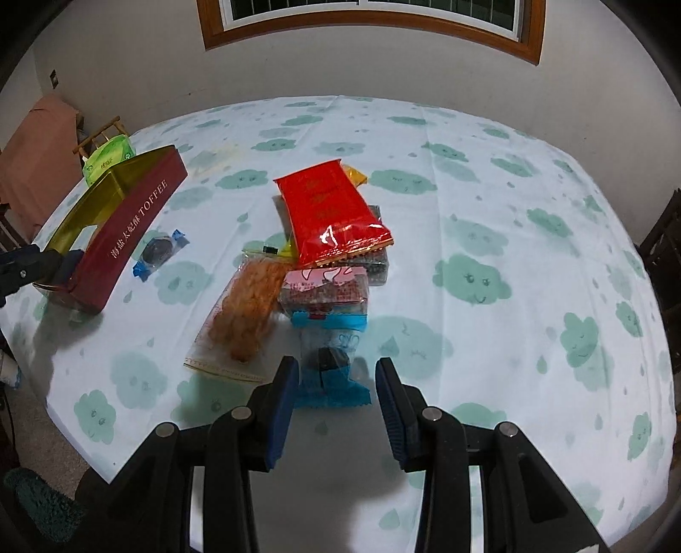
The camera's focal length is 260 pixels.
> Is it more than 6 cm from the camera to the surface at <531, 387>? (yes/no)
yes
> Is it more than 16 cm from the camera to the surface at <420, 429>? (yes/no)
no
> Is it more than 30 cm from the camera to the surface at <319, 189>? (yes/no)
no
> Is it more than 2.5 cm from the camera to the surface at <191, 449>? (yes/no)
yes
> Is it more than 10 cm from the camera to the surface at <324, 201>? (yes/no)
yes
